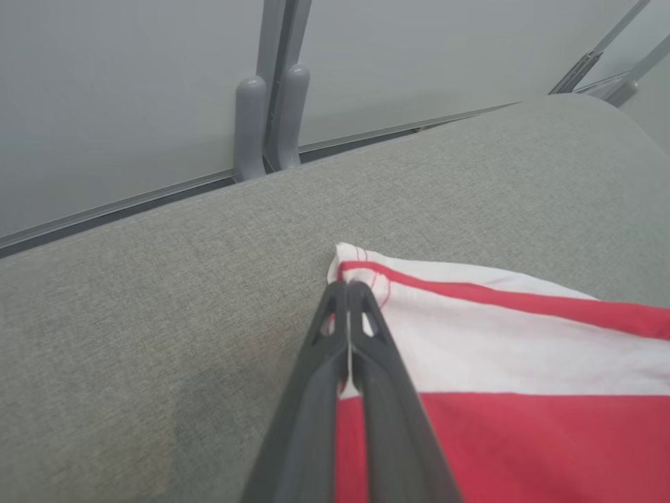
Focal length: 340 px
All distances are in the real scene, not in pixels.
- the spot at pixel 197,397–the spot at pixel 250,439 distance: 2.9 cm
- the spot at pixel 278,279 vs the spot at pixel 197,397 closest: the spot at pixel 197,397
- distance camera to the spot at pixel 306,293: 18.4 cm
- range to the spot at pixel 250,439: 14.1 cm
